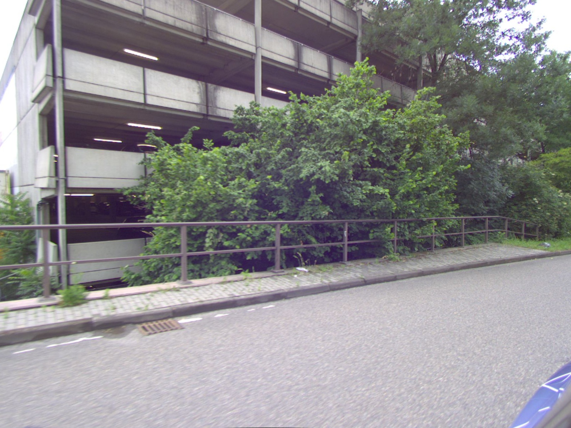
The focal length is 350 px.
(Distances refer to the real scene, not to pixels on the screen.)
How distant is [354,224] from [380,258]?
3.39ft

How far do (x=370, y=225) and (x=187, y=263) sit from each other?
5031mm

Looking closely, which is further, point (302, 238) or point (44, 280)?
point (44, 280)

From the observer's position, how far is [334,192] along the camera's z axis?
28.3 feet

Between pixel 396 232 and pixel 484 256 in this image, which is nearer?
pixel 396 232

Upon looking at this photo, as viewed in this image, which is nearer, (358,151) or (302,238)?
(302,238)

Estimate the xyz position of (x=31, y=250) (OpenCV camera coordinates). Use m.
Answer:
(-9.67, 1.33, 13.05)

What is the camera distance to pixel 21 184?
51.8 ft

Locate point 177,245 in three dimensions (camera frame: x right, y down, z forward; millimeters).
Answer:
(-2297, 645, 7457)

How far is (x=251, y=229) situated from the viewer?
743cm

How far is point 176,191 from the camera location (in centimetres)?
731

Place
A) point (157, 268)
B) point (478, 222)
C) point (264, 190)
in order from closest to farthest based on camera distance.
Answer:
point (157, 268) < point (264, 190) < point (478, 222)

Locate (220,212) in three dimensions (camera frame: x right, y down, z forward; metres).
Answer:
(-1.44, -0.04, 7.76)

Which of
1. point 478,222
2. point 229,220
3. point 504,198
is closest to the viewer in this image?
point 229,220

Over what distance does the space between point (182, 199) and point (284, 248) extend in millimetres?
2515

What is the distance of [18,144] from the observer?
52.8 ft

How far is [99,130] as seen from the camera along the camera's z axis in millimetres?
16505

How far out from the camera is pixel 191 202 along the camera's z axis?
719cm

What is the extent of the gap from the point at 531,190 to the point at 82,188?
68.2ft

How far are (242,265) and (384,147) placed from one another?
4.90 metres

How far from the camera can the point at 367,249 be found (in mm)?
9863

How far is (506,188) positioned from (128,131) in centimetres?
1992

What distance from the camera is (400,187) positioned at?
9836mm
